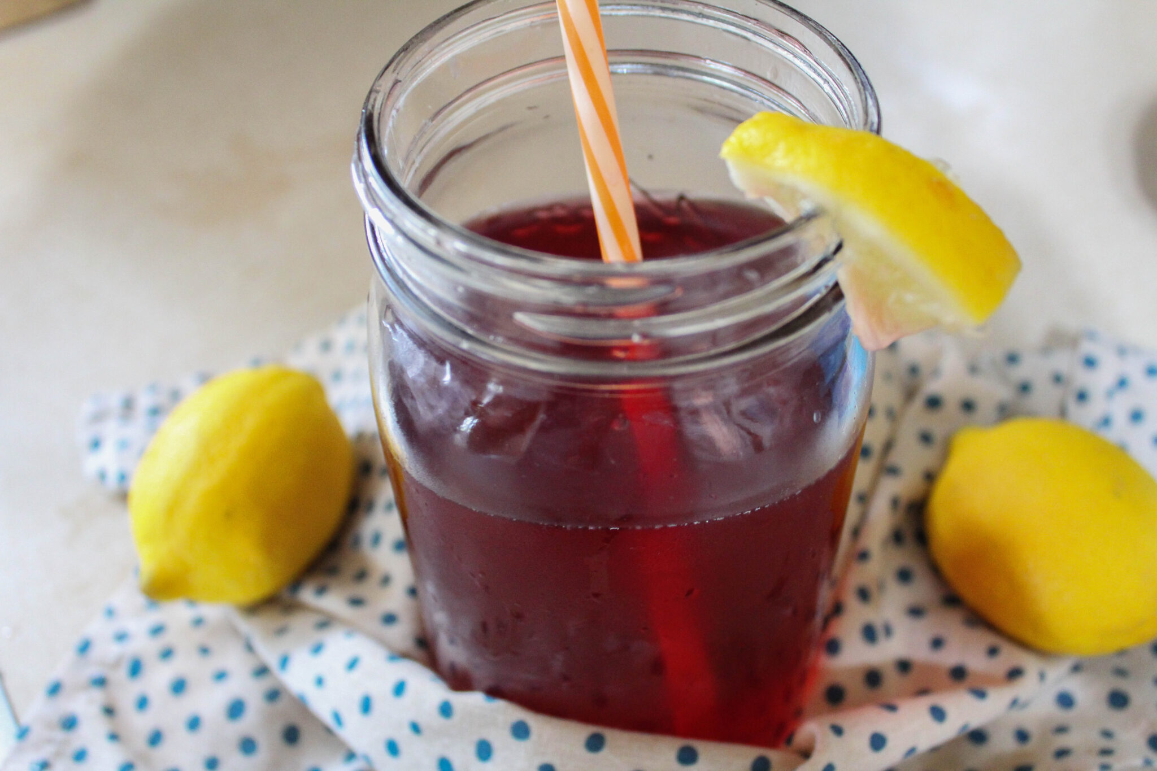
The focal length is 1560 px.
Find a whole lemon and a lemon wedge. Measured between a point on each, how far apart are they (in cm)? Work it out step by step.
Whole lemon: pixel (239, 488), depth ≈ 37.8 cm
Lemon wedge: pixel (881, 223), depth ≈ 27.5 cm
Gap in the image plane ≈ 14.5 cm
Depth gap = 37.8 − 27.5 = 10.3 cm
Straight-line distance = √(gap in the image plane² + depth gap²) = √(14.5² + 10.3²) = 17.8 cm
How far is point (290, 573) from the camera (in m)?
0.399
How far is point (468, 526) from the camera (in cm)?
31.9
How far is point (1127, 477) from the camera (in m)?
0.371
